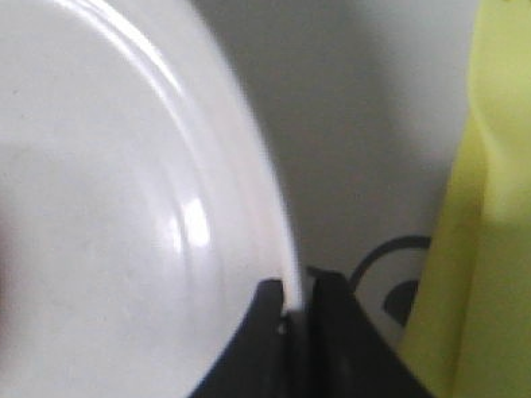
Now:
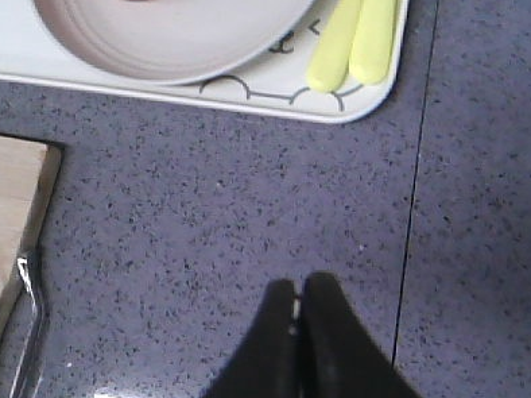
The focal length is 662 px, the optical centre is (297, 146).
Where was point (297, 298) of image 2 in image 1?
on the gripper
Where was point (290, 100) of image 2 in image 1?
out of view
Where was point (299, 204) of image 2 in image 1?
out of view
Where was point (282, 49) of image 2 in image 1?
out of view
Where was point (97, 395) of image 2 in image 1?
out of view
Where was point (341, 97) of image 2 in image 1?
out of view
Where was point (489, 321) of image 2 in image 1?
out of view
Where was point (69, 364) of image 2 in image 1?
out of view
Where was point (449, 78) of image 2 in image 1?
out of view
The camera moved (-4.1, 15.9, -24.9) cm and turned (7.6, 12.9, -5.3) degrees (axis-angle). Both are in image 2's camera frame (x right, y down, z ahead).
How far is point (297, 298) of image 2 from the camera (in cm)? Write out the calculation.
Match in image 1: it moves with the camera, so can't triangulate
Depth by eye ≈ 10.7 cm
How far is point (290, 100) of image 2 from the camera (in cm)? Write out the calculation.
Match in image 1: out of view, so can't triangulate
Depth by eye ≈ 38.2 cm
